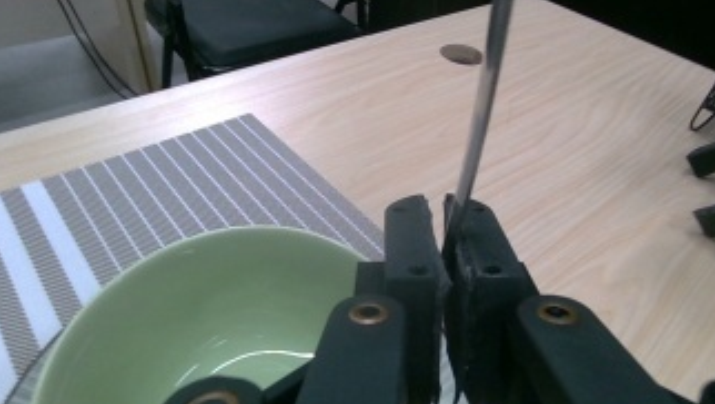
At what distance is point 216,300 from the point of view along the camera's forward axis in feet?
0.69

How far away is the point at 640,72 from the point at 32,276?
0.58 meters

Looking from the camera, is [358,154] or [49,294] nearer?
[49,294]

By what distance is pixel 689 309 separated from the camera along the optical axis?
11.02 inches

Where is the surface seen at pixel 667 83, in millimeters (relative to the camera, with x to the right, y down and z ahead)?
(341, -131, 507)

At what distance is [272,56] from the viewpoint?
3.362 feet

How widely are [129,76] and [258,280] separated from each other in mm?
1522

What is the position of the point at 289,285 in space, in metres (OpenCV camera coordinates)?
(-0.029, 0.036, 0.211)

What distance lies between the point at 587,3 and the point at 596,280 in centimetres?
117.3

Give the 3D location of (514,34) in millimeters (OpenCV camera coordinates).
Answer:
(189, -202, 569)

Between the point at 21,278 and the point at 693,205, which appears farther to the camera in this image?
the point at 693,205

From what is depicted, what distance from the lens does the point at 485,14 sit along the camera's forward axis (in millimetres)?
604

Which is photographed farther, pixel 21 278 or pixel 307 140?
pixel 307 140

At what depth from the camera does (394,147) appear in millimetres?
379

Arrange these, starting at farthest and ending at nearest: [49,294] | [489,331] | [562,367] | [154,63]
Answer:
[154,63], [49,294], [489,331], [562,367]

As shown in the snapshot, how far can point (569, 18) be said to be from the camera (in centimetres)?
62.2

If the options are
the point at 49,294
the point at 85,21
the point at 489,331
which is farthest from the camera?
the point at 85,21

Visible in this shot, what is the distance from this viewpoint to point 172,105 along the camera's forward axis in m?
0.40

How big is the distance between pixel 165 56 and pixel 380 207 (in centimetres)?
89.6

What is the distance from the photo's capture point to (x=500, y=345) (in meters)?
0.08

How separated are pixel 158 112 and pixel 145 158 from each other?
59 mm

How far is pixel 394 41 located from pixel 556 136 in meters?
0.21

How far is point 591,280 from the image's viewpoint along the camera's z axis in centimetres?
29.2
